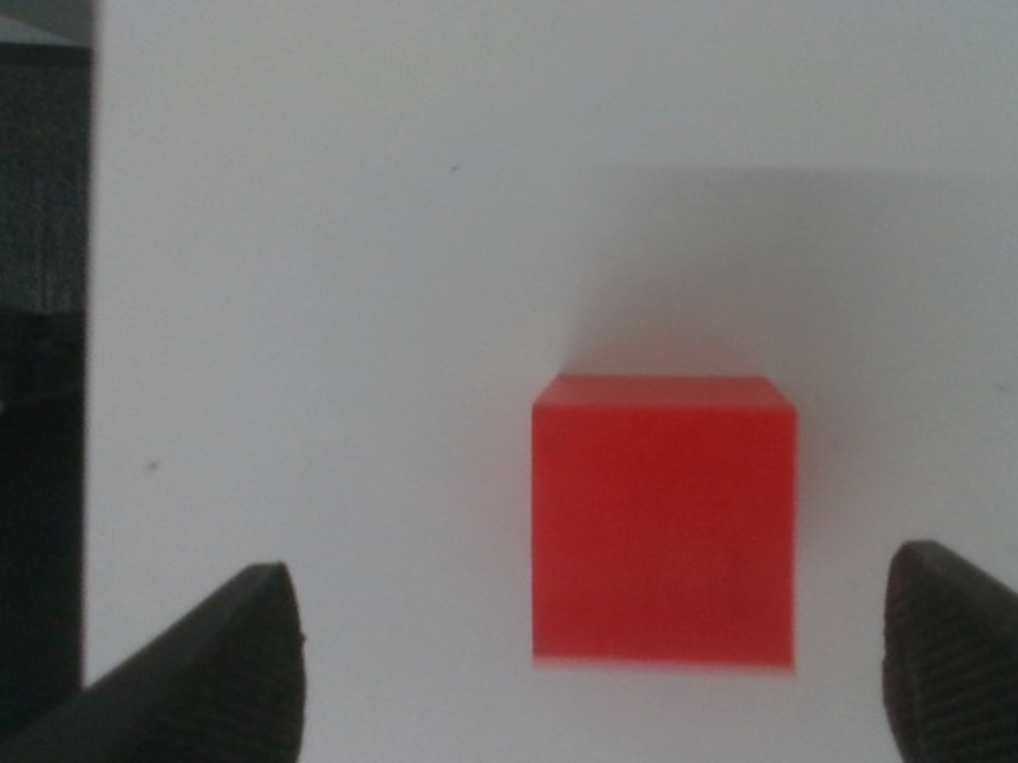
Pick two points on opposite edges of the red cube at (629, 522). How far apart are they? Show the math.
Real size ≈ 4.6 cm
Edges: (534, 521), (795, 524)
Size in the image = sqrt((795 - 534)^2 + (524 - 521)^2) = 261 px
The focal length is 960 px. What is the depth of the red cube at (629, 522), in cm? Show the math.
Distance from the camera = focal length * real size / size in the image = 960 * 4.6 / 261 = 16.9 cm
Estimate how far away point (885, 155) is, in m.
0.216
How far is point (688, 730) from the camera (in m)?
0.231
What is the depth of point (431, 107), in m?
0.221
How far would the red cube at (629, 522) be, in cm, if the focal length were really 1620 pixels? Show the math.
Distance from the camera = focal length * real size / size in the image = 1620 * 4.6 / 261 = 28.6 cm
